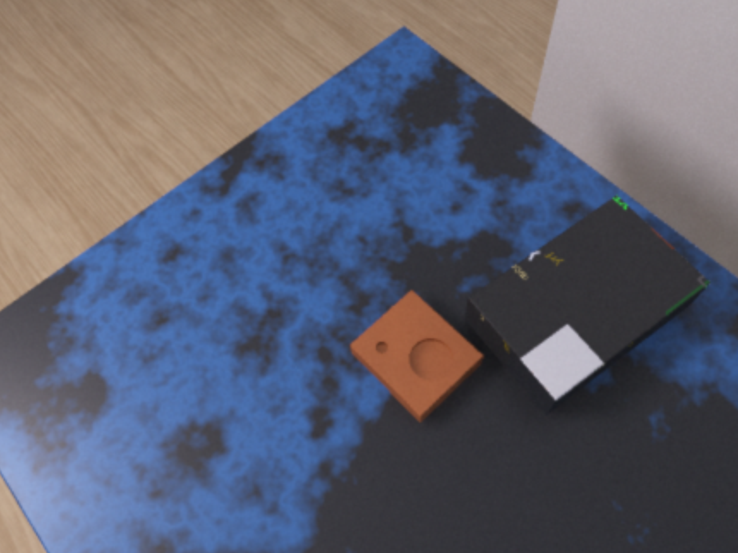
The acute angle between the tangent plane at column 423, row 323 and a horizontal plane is 0°.
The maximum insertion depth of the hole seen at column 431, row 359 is 0.005 meters.
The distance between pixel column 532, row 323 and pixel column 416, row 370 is 0.090 meters.
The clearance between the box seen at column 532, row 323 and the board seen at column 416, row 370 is 0.012 meters.
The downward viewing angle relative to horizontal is 64°.
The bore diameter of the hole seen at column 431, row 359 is 0.032 meters.
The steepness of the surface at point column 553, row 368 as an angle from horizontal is 0°.
